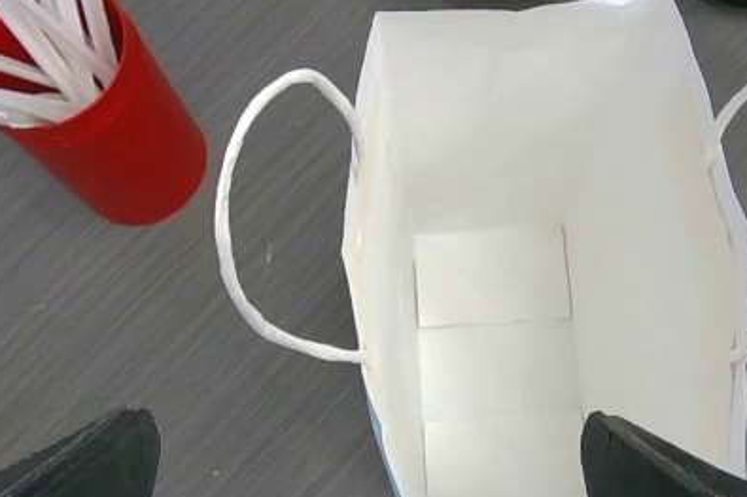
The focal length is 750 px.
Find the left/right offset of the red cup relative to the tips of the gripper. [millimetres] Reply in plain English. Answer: The off-center distance of the red cup from the gripper centerline is 159 millimeters to the left.
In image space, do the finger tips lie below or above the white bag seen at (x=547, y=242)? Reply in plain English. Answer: The finger tips appear below the white bag seen at (x=547, y=242) in the image.
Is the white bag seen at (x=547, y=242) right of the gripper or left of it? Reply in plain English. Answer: To line up with the white bag, the gripper must shift right.
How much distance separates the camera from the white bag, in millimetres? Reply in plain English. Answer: The camera sees the white bag at a depth of 539 millimeters.
